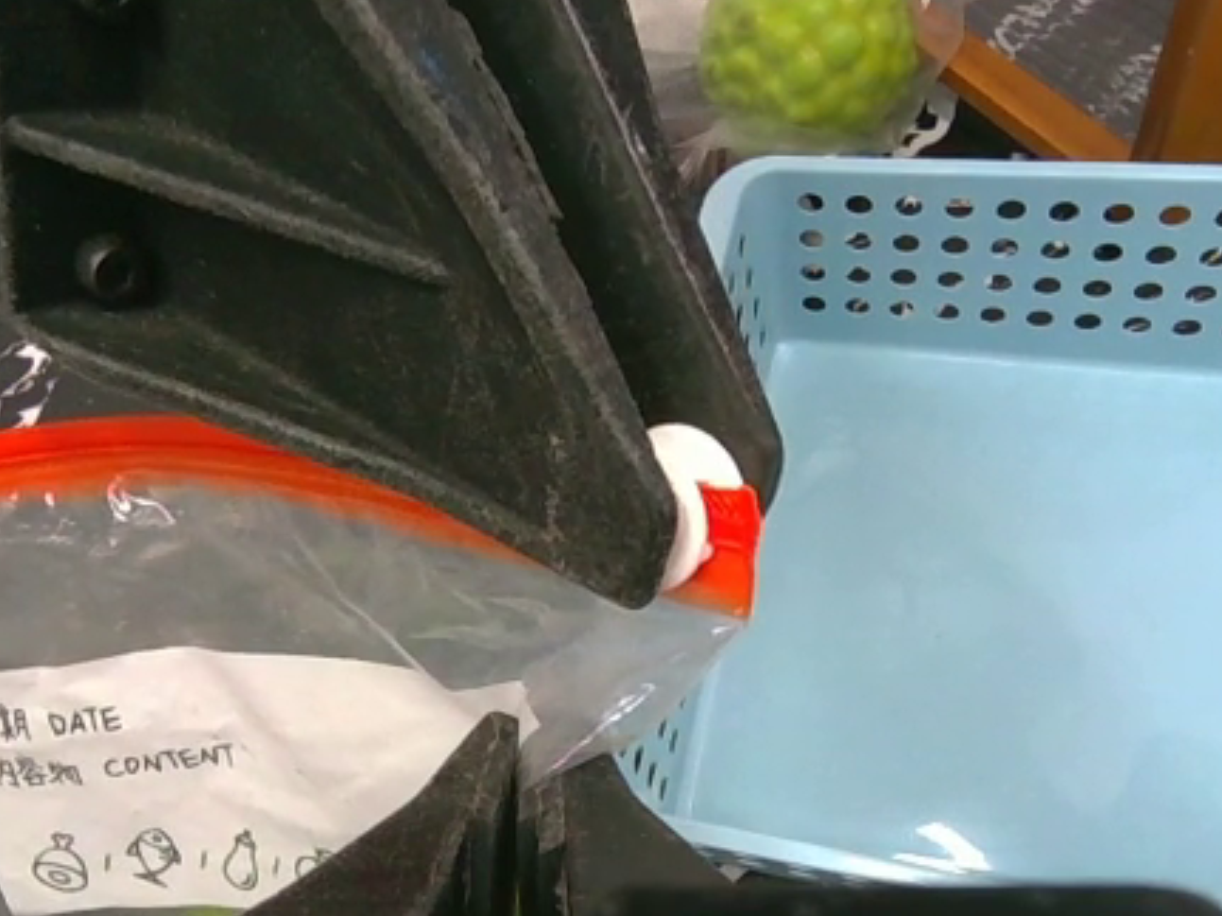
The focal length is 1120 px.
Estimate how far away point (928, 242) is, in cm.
34.7
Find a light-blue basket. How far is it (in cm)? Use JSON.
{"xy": [1129, 551], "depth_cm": 35.1}
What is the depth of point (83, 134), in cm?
11.3
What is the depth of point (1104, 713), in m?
0.334
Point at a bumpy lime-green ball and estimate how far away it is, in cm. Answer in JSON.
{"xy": [806, 24], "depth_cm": 37.7}
